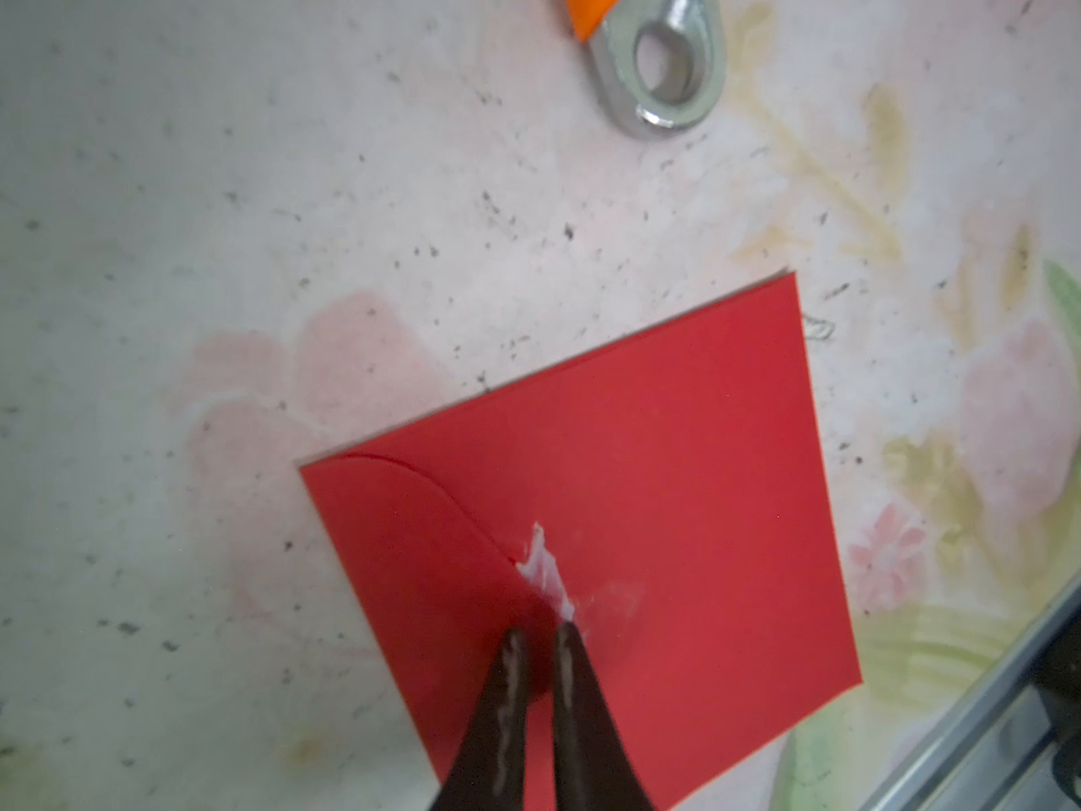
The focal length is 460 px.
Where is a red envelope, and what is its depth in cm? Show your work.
Pixel: (642, 457)
Edges: (392, 673), (827, 500)
Size in pixels = sqrt((827 - 392)**2 + (673 - 500)**2) = 468 px
Physical size ~ 11.0 cm
Distance from the camera = focal length * physical size / size in pixels = 460 * 11.0 / 468 = 10.8 cm
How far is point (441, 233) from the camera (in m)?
0.082
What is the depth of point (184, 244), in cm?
7.2
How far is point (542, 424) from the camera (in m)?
0.093
